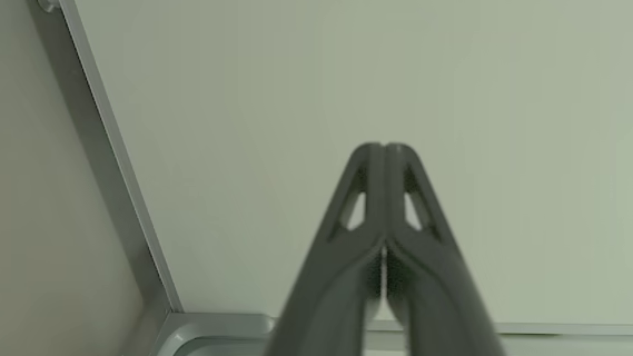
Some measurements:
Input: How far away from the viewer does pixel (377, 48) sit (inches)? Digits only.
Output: 23.8
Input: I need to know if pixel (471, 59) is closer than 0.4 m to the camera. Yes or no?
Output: No
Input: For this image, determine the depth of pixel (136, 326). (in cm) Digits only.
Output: 92.7
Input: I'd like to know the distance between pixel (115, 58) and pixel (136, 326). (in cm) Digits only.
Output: 46.2
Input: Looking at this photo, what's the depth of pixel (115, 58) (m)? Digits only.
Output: 0.670
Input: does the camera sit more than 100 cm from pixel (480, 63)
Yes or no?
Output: No
